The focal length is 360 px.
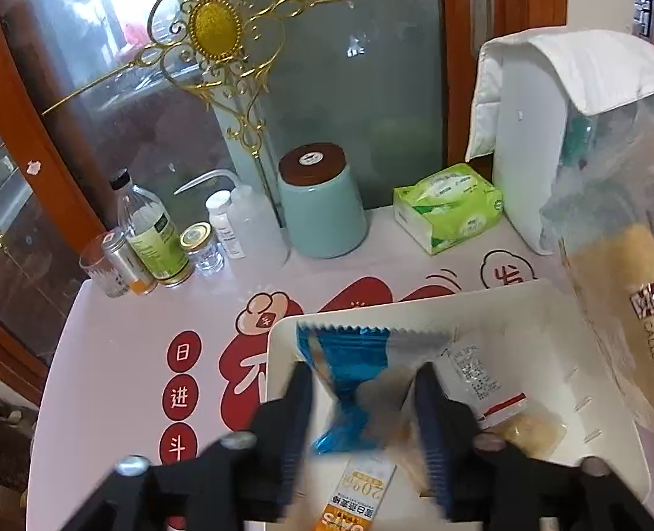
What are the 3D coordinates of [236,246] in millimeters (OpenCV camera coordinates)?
(-133, -28, 521)

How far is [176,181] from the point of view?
51.6 cm

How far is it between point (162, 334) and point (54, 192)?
30.2cm

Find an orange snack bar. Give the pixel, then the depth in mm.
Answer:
[352,511], 265 mm

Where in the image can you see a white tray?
[618, 462]

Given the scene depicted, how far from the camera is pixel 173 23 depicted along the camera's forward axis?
13.72 inches

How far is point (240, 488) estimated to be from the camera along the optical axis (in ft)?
0.213

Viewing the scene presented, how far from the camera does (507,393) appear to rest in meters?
0.284

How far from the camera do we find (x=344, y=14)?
37.7 cm

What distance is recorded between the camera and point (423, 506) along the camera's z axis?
268mm

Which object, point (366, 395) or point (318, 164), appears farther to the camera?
point (318, 164)

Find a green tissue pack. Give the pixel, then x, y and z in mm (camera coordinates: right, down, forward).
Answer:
[450,205], at (156, -77, 442)

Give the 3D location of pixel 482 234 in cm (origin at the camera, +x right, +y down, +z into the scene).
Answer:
(21.7, -4.5, 47.7)

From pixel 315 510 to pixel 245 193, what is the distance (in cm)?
36.5

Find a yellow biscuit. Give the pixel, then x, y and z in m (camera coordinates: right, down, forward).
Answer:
[528,426], at (0.182, 0.147, 0.271)

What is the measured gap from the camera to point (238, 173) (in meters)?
0.526

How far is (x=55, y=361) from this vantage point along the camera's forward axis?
478 mm

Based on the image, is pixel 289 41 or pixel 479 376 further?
pixel 289 41

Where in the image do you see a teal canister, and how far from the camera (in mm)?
(322, 203), 438 mm

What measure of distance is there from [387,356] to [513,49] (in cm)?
37.6

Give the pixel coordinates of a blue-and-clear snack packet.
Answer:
(354, 377)

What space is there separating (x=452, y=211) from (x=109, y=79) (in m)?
0.498
